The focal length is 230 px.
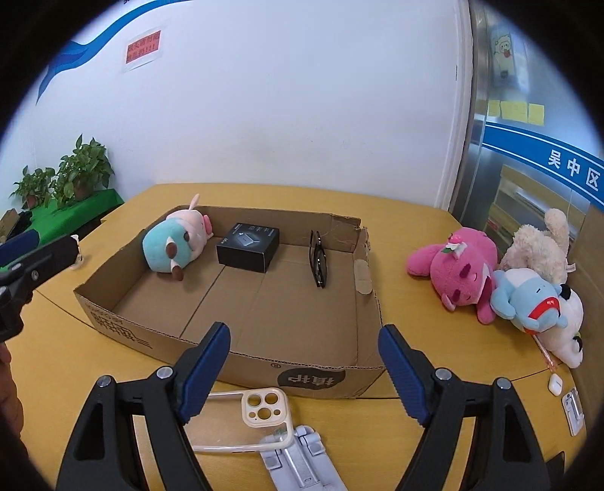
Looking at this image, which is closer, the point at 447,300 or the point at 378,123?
the point at 447,300

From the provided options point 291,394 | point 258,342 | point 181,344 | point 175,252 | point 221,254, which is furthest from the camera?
point 221,254

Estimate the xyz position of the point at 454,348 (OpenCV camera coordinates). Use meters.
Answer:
(0.253, 0.145, 0.309)

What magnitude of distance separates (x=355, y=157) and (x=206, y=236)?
0.634 m

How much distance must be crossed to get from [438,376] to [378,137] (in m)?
0.889

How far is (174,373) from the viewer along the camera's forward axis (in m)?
0.070

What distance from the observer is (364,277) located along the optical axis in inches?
13.28

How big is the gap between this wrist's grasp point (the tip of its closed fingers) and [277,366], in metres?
0.102

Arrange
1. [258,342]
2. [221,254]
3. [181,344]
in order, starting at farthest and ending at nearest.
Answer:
[221,254]
[258,342]
[181,344]

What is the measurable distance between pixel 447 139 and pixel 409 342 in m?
0.835

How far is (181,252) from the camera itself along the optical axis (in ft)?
1.244

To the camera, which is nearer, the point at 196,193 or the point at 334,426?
the point at 334,426

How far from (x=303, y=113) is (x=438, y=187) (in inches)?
24.57

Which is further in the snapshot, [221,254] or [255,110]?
[255,110]

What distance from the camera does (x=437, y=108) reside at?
2.097 feet

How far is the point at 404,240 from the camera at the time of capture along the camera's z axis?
1.957 ft

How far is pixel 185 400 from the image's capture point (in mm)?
61

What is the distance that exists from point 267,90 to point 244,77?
113 millimetres

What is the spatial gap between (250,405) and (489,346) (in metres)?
0.411

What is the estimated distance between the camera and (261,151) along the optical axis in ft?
2.749

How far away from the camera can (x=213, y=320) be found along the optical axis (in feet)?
1.090

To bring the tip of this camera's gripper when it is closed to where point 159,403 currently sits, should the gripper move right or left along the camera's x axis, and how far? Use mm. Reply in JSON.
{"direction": "left", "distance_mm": 48}

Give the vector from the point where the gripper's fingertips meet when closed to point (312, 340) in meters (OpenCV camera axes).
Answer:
(0.012, 0.075, 0.190)

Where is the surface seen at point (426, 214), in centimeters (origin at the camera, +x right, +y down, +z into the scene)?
(47.4, -18.1, 78.9)

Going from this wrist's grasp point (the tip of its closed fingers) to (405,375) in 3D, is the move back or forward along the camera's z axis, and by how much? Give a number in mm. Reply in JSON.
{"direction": "back", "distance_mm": 51}

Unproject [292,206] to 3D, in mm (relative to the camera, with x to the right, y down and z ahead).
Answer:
(-34, -177, 727)

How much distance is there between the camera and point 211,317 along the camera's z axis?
0.336m
